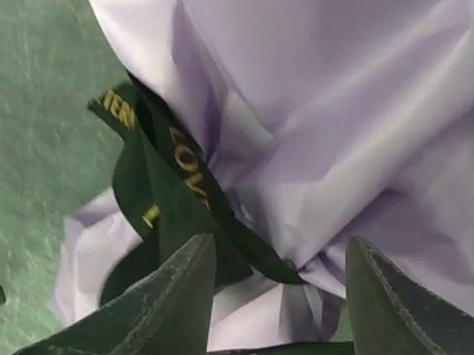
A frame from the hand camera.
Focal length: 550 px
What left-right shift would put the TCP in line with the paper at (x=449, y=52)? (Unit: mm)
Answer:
40 mm to the right
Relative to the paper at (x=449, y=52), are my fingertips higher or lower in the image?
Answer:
lower
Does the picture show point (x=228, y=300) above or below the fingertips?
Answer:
below
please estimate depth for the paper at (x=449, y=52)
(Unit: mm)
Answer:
128 mm
